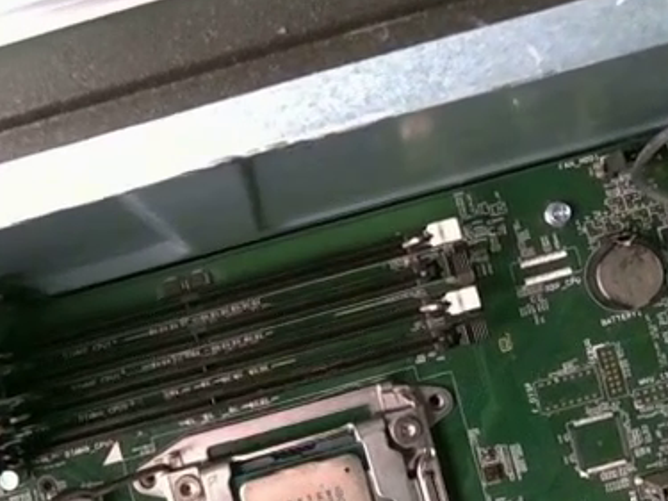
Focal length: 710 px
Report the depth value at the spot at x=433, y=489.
0.21 m

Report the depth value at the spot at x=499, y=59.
0.08 m

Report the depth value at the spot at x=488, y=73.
0.08 m

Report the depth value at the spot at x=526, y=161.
0.22 m

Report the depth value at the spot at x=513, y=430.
0.22 m

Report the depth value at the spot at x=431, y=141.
0.16 m

